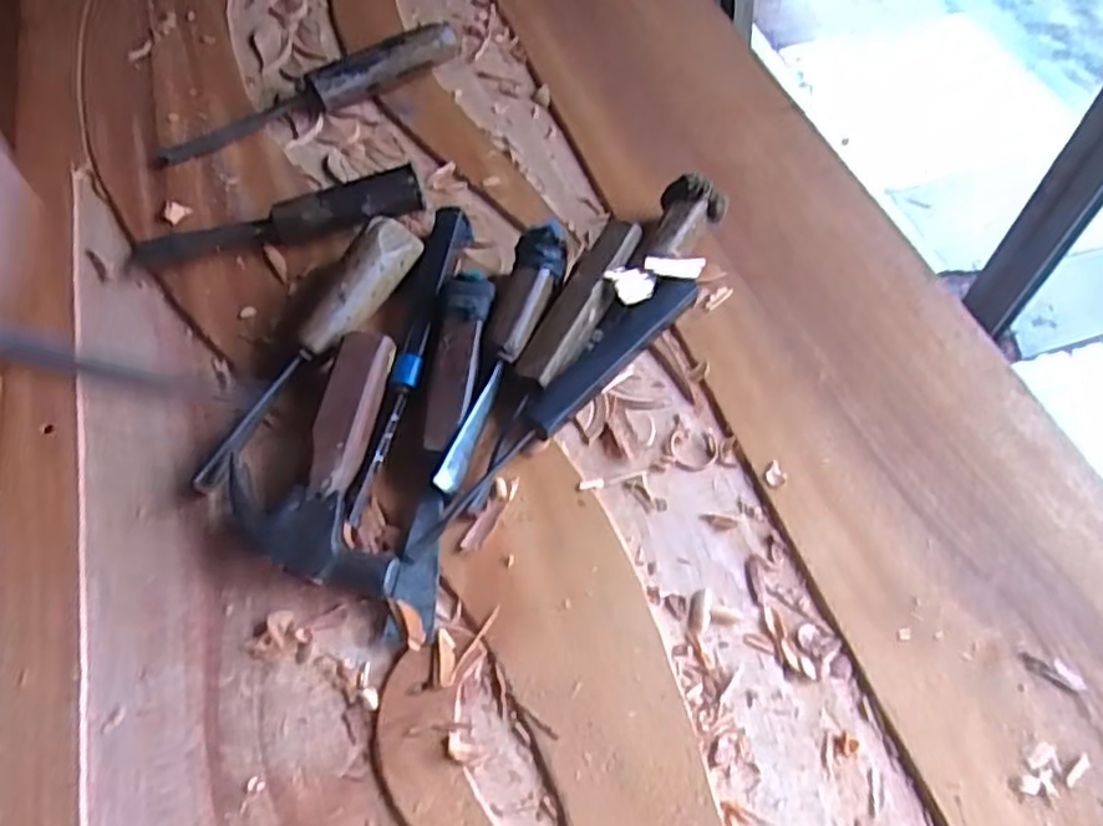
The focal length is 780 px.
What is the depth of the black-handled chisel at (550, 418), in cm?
45.6
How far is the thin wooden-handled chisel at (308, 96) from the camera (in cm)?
60.4
